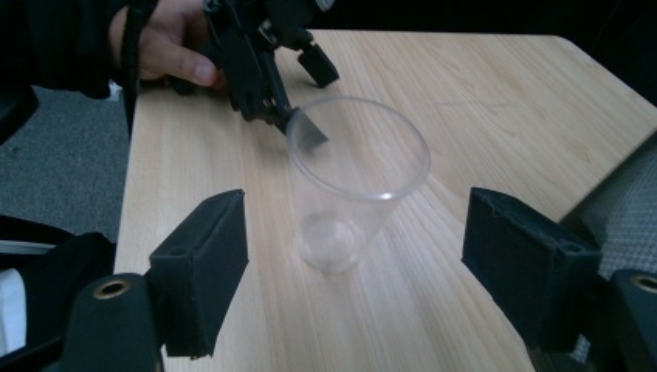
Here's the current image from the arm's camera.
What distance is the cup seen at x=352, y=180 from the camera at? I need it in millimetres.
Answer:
~203mm
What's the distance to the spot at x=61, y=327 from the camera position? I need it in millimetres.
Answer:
~242mm
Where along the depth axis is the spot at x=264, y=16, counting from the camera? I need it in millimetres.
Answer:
~240mm
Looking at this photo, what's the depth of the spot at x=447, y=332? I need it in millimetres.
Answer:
~206mm
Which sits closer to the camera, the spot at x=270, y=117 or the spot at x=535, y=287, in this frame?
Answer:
the spot at x=535, y=287
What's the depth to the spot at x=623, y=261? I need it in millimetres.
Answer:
~158mm
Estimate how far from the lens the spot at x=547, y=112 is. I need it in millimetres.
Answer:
~382mm
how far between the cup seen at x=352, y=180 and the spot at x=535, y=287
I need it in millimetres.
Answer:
~137mm
